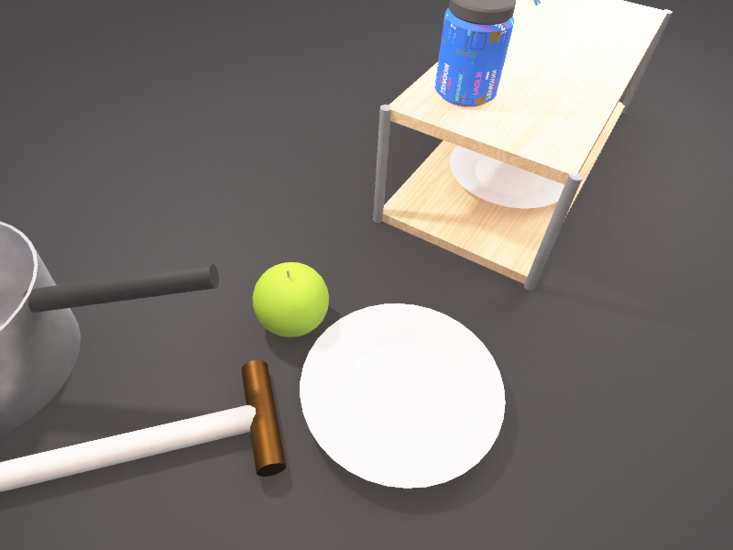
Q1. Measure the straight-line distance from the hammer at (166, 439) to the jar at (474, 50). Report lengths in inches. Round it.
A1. 19 inches

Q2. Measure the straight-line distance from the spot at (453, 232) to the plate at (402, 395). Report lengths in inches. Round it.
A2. 10 inches

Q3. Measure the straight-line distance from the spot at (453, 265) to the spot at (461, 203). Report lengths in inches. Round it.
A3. 4 inches

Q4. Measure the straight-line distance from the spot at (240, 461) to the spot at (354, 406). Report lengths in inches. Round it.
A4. 5 inches

